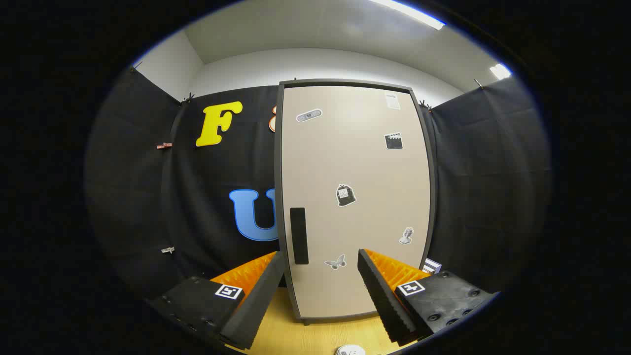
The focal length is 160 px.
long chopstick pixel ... Not in view
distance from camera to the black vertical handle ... 0.30 metres
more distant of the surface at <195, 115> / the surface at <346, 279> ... The surface at <195, 115>
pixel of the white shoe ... White shoe not found
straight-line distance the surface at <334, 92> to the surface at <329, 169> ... 0.21 metres
